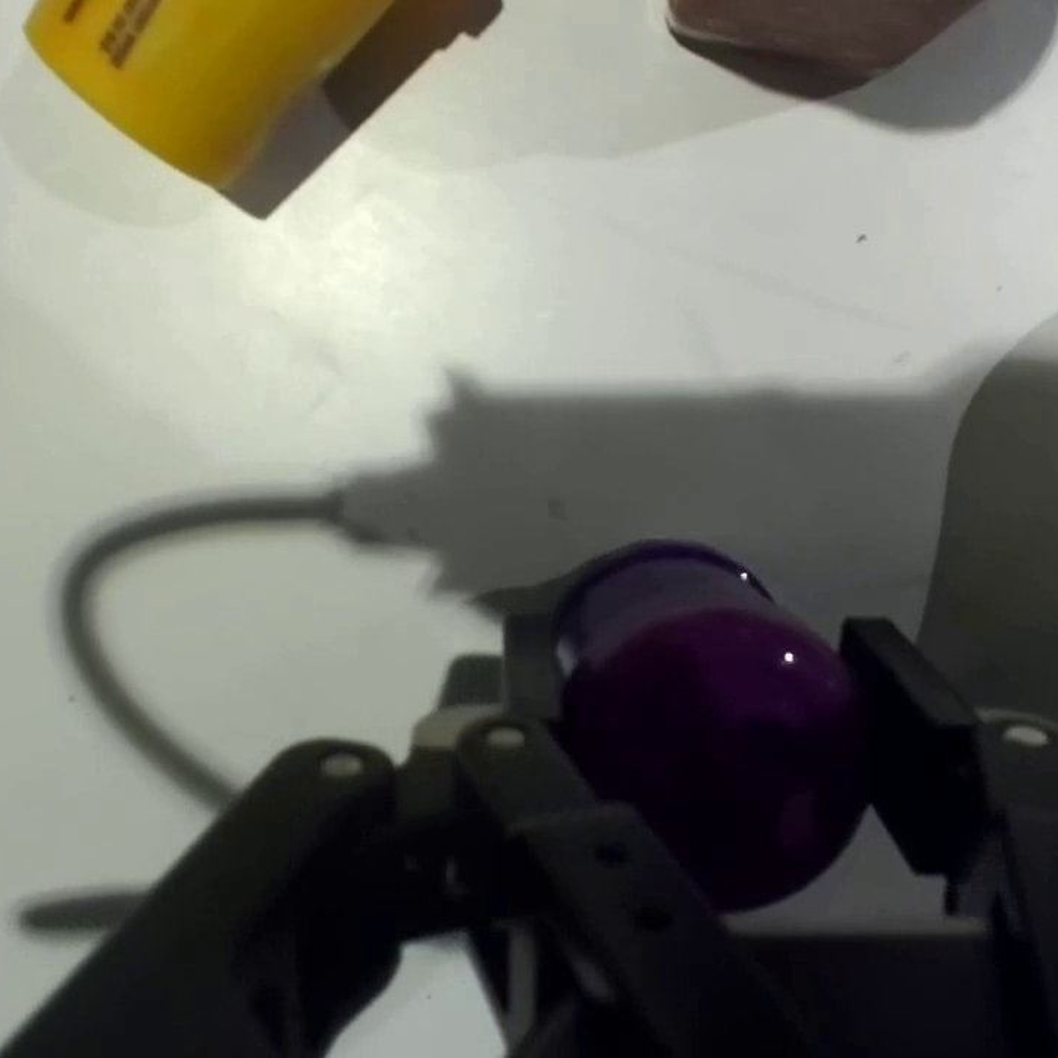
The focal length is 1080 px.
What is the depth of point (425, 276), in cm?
19.7
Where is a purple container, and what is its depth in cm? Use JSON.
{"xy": [716, 756], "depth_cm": 14.4}
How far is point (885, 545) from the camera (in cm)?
20.4
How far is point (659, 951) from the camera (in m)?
0.084
